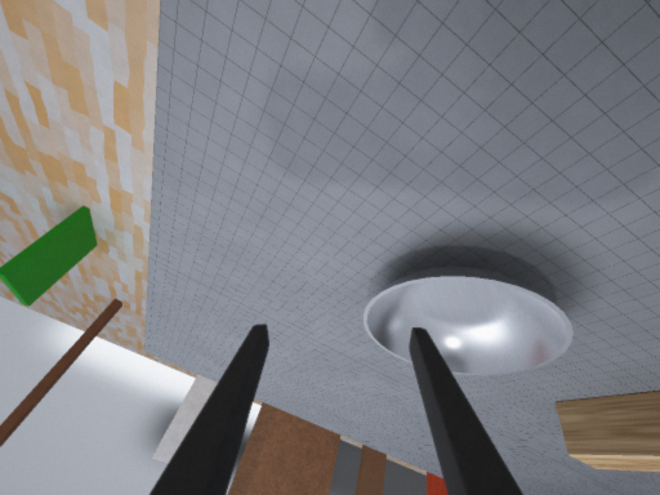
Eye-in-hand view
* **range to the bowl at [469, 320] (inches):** 9.2
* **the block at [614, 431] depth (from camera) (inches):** 10.1
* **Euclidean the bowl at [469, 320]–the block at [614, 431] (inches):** 6.9
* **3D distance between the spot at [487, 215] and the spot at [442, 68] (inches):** 3.4
